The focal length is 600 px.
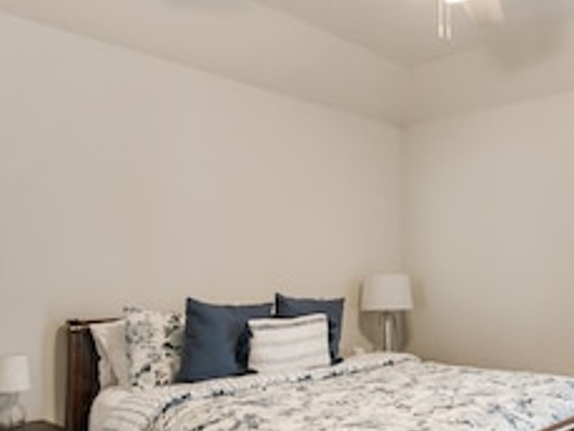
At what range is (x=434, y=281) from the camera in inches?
181

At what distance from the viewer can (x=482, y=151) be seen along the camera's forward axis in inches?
169

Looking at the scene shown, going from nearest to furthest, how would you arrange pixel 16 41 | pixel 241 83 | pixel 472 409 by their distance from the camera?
pixel 472 409
pixel 16 41
pixel 241 83

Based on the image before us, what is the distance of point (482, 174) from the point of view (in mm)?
4277

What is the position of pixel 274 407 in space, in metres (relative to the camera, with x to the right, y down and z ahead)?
(-0.03, 0.80, 2.55)

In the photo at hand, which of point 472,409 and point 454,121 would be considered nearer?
point 472,409

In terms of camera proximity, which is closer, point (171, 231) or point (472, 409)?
point (472, 409)

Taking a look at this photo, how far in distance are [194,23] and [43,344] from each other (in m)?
1.84

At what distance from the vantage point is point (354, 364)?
3.46 m

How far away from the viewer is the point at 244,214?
4.15m

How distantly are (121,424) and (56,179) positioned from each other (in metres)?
1.32

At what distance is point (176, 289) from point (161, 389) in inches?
33.6

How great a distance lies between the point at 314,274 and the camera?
4.43 meters

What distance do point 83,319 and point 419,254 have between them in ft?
7.87

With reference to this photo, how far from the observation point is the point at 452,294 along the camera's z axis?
446cm

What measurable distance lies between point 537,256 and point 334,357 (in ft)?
5.02

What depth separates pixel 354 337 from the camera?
463 centimetres

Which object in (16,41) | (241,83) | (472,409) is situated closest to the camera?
(472,409)

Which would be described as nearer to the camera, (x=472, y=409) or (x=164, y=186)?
(x=472, y=409)

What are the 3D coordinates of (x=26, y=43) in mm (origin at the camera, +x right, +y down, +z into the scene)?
(-1138, -785, 3521)

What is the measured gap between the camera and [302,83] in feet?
14.2

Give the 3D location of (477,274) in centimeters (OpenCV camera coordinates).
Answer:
(141, 43, 427)

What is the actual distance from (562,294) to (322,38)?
2249 millimetres
